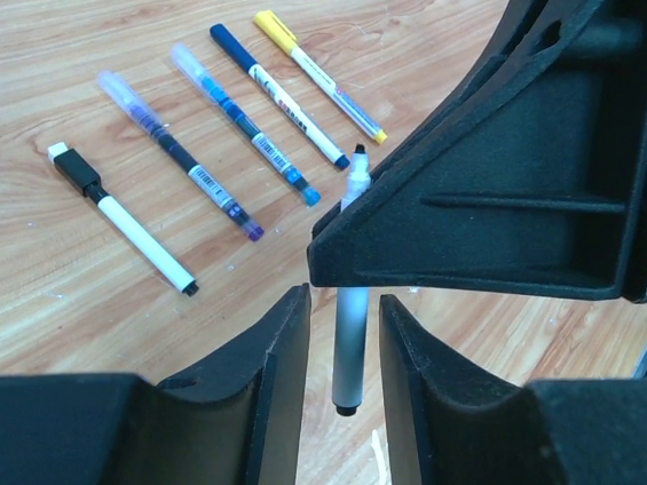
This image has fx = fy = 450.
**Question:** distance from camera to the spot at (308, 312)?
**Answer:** about 144 mm

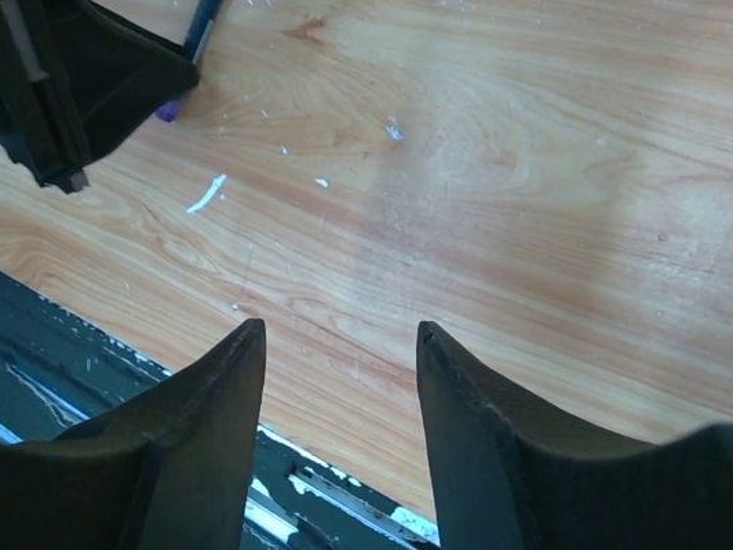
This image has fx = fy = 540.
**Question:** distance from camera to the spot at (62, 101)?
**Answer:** about 197 mm

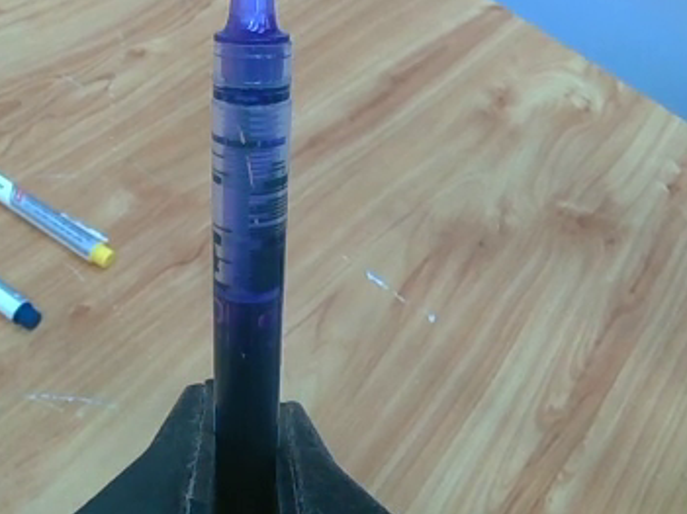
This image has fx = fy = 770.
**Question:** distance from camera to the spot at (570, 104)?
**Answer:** about 537 mm

